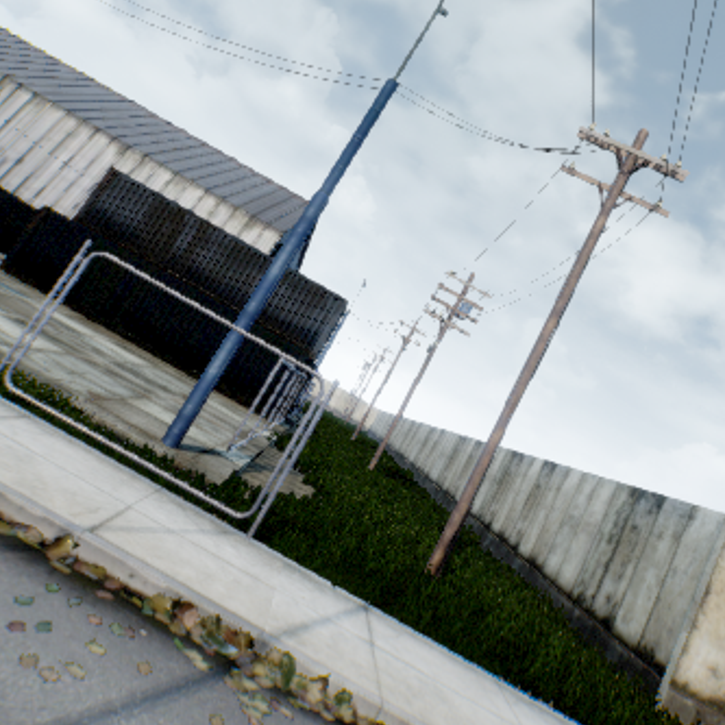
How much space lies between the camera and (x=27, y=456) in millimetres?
7698

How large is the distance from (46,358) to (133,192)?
753 inches

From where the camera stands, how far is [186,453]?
494 inches

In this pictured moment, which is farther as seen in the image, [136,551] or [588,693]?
[588,693]

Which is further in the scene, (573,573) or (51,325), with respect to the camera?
(51,325)

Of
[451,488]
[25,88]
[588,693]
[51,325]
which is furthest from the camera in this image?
[25,88]

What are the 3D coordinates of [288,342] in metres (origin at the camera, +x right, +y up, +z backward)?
(-2.89, 1.01, -28.73)

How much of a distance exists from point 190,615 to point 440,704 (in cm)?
265

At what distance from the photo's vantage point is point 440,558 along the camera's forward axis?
12.9 meters

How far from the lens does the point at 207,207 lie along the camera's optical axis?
185 ft

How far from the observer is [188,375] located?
93.5 ft

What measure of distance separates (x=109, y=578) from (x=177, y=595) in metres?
0.57

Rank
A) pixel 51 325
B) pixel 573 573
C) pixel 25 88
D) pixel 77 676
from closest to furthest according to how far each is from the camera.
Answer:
1. pixel 77 676
2. pixel 573 573
3. pixel 51 325
4. pixel 25 88

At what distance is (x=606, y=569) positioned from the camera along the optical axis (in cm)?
1629

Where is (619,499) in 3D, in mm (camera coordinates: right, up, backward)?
(6257, -3176, -17199)

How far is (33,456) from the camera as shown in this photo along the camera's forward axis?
25.7ft

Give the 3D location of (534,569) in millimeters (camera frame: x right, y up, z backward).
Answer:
(4847, -5522, -20258)

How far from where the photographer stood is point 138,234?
31181mm

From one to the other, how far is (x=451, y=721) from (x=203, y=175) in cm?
5763

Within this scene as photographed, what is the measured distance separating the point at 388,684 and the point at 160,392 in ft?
42.0

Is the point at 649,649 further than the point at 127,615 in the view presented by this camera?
Yes

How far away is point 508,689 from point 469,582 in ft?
16.7

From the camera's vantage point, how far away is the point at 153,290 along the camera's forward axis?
93.8 feet
